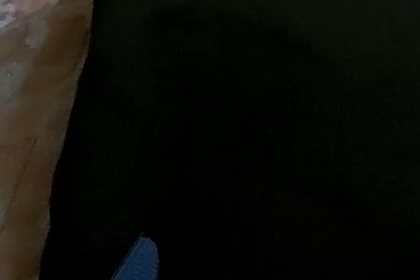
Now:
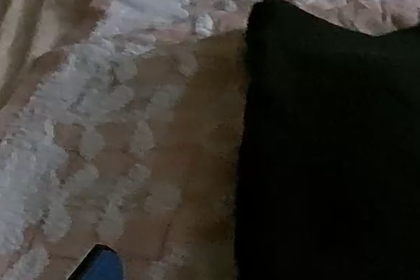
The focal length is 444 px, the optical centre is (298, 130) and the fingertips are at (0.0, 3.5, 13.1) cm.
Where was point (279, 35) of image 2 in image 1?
out of view
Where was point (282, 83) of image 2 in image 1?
[127, 34]
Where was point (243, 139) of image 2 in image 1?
[68, 125]
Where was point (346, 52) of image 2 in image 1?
out of view
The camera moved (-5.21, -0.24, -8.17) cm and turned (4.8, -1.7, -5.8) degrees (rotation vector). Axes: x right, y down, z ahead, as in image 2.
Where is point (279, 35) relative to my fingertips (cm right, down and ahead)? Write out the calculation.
Match in image 1: out of view, so can't triangulate
Estimated depth ≈ 27.3 cm
Right of the camera = (x − centre x) × depth ÷ focal length = (279 − 298) × 27.3 ÷ 444 = -1.2 cm
Down from the camera = (y − centre y) × depth ÷ focal length = (35 − 130) × 27.3 ÷ 444 = -5.8 cm
Offset = (right, down, depth) − fingertips = (-1.2, -5.8, 27.3) − (0.0, 3.5, 13.1) = (-1.2, -9.3, 14.2) cm
If I closed now, would that point be between the fingertips? no
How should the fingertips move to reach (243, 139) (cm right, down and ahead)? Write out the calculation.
Match in image 1: (68, 125)
Lens distortion: too large to triangulate
Estimated depth ≈ 23.6 cm
Right of the camera = (x − centre x) × depth ÷ focal length = (243 − 298) × 23.6 ÷ 444 = -2.9 cm
Down from the camera = (y − centre y) × depth ÷ focal length = (139 − 130) × 23.6 ÷ 444 = 0.5 cm
Offset = (right, down, depth) − fingertips = (-2.9, 0.5, 23.6) − (0.0, 3.5, 13.1) = (-2.9, -3.0, 10.5) cm
If I closed now, would that point be between the fingertips? no
